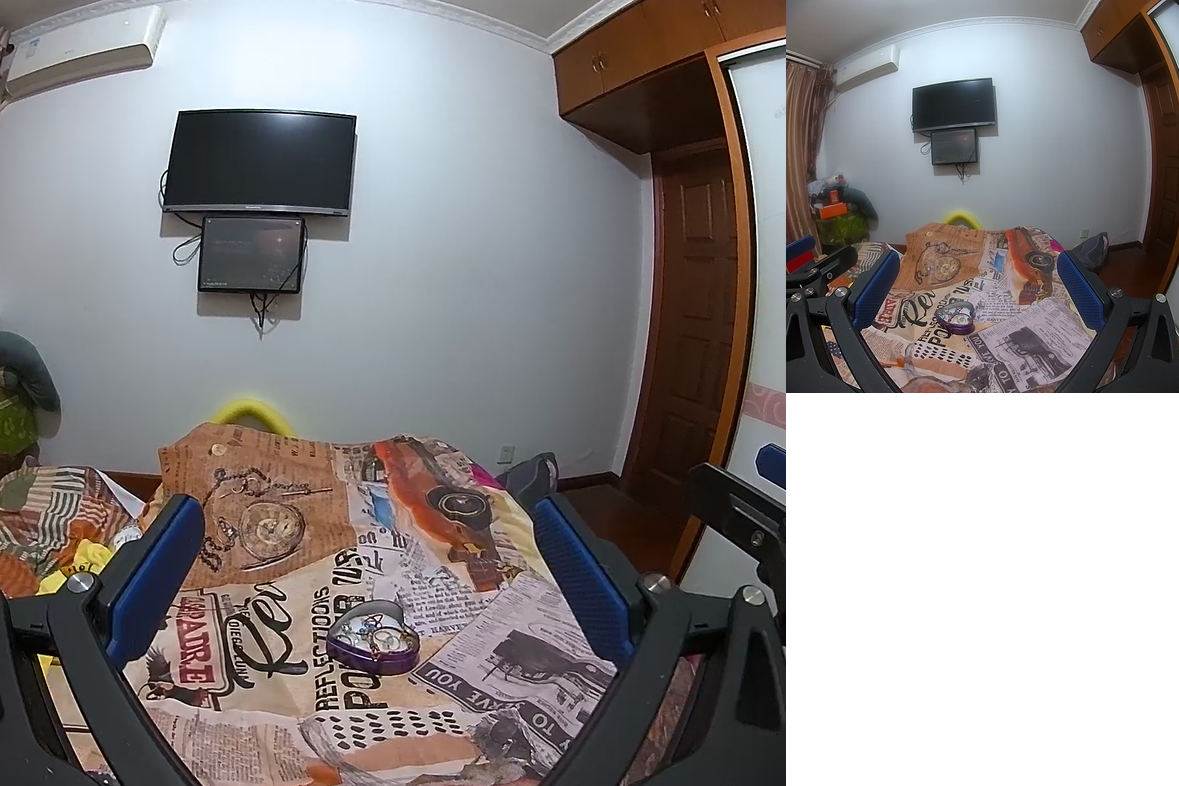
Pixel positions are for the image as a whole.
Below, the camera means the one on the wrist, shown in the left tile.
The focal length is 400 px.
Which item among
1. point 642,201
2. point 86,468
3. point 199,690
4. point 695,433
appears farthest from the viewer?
point 642,201

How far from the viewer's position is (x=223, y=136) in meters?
1.194

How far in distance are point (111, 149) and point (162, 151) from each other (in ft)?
0.836

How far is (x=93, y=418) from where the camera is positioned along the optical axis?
1.361 metres

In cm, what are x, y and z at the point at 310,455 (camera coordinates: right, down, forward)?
(-20.5, 15.6, 97.1)

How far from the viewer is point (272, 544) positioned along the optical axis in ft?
2.220

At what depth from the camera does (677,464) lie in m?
1.690

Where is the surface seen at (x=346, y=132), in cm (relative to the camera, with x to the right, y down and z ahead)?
(-16.8, -101.7, 132.1)

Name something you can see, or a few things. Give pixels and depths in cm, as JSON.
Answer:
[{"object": "printed bedspread", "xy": [265, 622], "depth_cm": 42.1}]

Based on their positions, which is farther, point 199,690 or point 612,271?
point 612,271

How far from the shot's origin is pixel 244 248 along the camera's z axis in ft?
4.376

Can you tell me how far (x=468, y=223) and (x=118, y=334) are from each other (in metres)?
1.554

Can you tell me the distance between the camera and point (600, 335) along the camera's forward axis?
1945mm

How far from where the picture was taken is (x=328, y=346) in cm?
158.3

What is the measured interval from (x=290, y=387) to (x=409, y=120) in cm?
126.3

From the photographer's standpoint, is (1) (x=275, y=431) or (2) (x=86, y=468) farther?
(1) (x=275, y=431)

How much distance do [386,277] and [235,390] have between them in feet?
2.493

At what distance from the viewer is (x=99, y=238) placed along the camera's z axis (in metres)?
1.206
